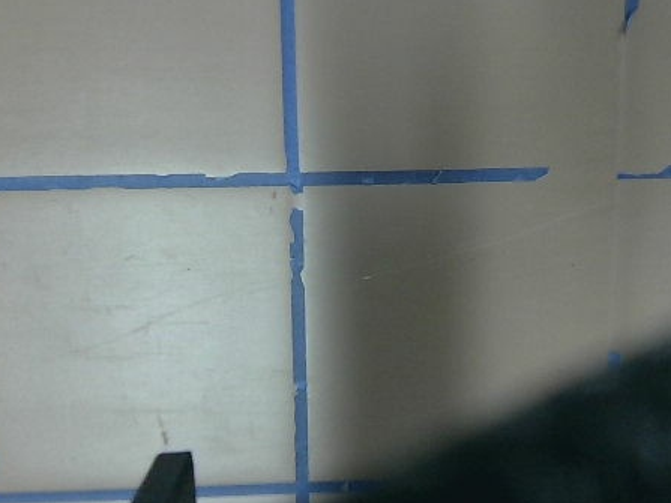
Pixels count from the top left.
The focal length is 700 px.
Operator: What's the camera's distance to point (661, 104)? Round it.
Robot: 50 cm
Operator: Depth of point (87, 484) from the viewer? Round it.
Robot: 55 cm
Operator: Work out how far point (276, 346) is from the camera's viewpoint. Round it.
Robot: 53 cm
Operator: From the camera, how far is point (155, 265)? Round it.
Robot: 51 cm
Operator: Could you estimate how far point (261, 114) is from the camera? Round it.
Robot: 49 cm
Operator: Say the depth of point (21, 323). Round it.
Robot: 52 cm
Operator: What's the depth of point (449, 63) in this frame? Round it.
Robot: 48 cm
